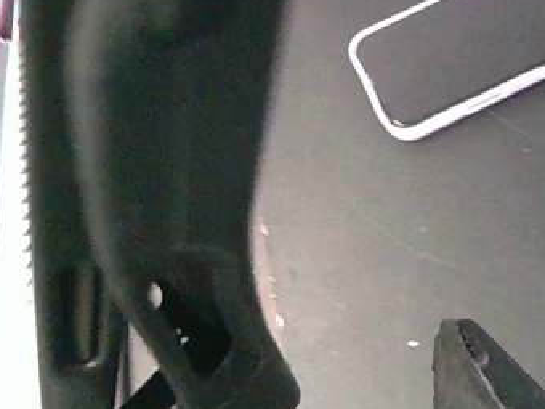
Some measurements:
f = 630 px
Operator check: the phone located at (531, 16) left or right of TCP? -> right
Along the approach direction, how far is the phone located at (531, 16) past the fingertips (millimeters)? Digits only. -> 278
